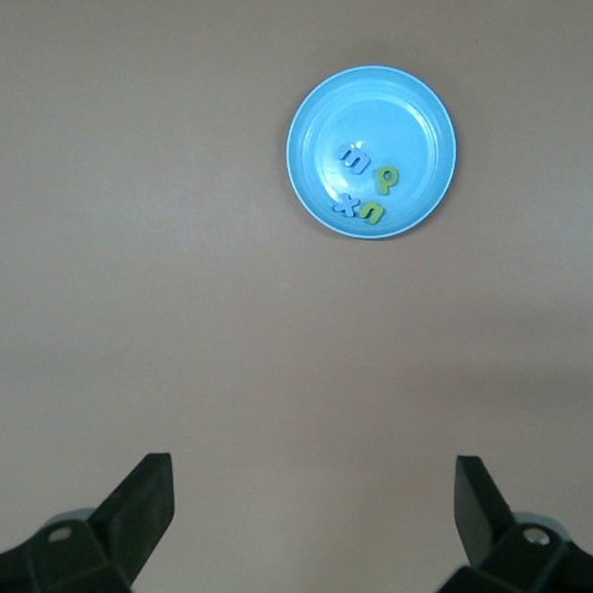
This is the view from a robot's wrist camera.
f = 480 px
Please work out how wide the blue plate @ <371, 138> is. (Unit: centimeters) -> 19.8
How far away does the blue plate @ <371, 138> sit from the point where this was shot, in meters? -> 0.576
